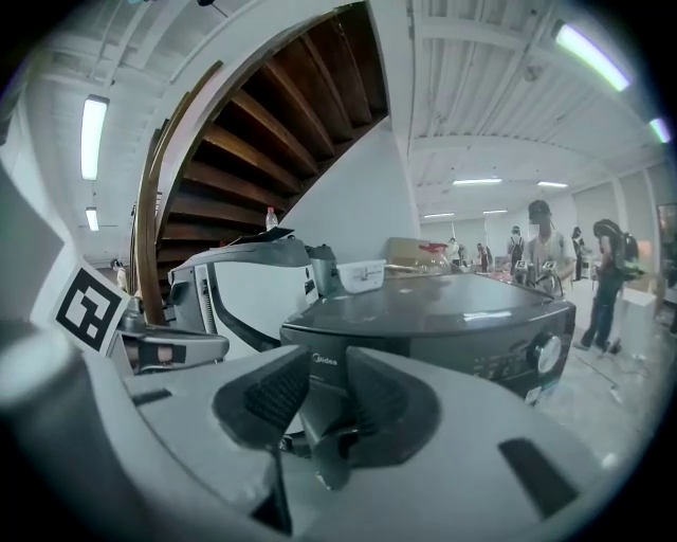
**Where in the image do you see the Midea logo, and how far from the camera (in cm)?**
(x=325, y=360), 26 cm

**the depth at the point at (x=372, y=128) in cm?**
Depth: 134 cm.

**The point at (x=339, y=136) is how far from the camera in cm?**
130 cm.

